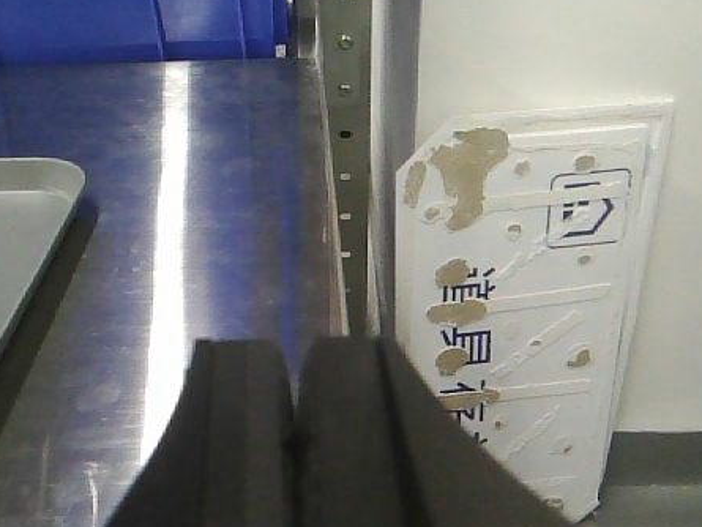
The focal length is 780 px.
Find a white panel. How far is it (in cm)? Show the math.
Position in the image: (530, 300)
Endpoints: (394, 265), (635, 312)
Span in pixels = √((635 − 394)² + (312 − 265)²) = 246 px
Real span ≈ 30.1 cm
Depth = focal length × real span ÷ span in pixels = 780 × 30.1 ÷ 246 = 95.4 cm
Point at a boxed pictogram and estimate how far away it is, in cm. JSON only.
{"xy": [582, 210], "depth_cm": 87.7}
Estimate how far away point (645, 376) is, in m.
1.004
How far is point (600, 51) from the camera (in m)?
0.817
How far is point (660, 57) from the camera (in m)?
0.818
